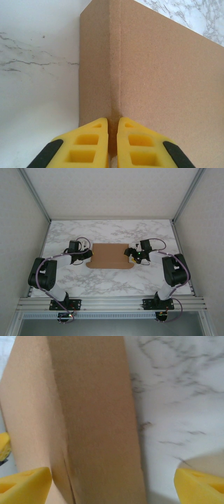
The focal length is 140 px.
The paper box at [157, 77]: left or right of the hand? right
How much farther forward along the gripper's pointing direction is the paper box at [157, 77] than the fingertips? 5.6 cm
